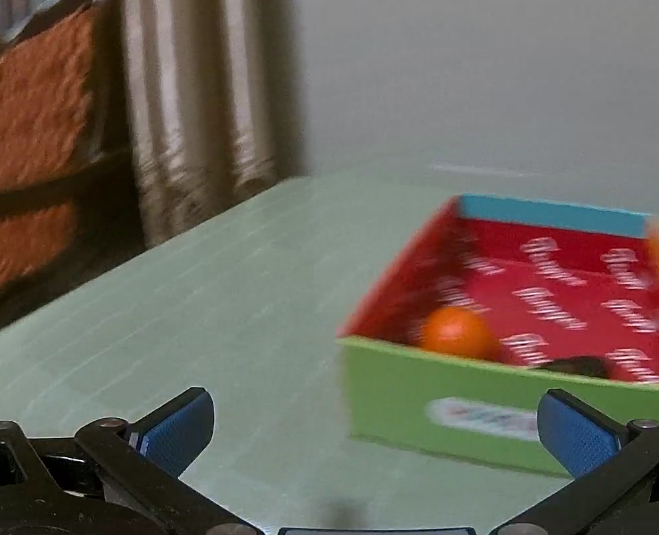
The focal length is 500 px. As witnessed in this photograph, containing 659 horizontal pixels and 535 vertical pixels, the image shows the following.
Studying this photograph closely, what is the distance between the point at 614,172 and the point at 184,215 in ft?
1.998

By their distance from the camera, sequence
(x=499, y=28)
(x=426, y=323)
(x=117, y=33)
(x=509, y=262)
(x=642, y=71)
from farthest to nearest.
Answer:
(x=117, y=33) → (x=499, y=28) → (x=642, y=71) → (x=509, y=262) → (x=426, y=323)

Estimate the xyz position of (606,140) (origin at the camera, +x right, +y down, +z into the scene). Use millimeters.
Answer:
(347, -164, 548)

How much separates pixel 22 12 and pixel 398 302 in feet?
6.368

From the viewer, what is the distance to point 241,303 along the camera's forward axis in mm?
380

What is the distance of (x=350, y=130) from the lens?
0.732m

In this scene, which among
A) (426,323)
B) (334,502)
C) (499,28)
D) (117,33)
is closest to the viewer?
(334,502)

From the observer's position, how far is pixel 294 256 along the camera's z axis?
46.0 centimetres

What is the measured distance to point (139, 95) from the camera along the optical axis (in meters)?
0.680

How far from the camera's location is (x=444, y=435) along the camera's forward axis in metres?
0.212

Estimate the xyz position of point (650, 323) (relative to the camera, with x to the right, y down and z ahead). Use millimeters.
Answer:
(222, 39, 294)

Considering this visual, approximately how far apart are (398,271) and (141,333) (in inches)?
7.61

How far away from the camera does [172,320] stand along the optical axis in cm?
36.2

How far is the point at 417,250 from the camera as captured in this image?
0.319 metres

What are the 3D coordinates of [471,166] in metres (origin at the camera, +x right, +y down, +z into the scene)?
(0.193, -0.140, 0.658)

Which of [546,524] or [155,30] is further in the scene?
[155,30]

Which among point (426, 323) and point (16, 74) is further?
point (16, 74)

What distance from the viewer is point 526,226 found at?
0.389m

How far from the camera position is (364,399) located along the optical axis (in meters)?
0.225

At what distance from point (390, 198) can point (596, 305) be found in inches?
12.72

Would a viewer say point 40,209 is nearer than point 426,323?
No

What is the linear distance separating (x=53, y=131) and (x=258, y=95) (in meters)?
0.423

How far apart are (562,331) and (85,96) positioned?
0.816 m
